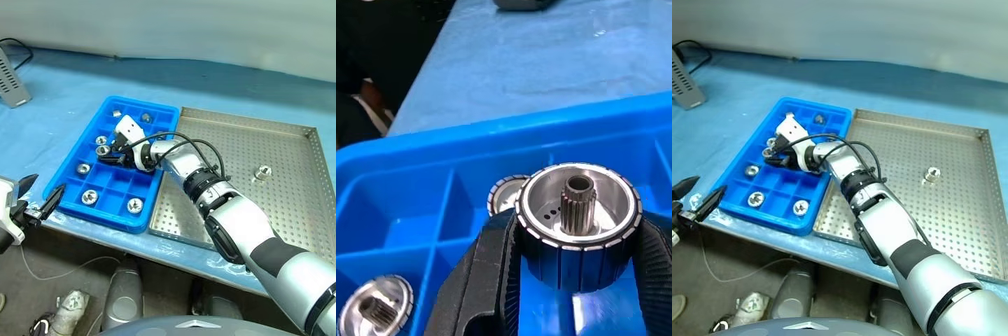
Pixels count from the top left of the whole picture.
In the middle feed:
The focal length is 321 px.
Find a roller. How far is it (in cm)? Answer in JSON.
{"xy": [579, 214], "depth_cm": 8.3}
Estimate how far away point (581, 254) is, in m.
0.078
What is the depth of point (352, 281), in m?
0.159
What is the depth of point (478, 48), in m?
0.396
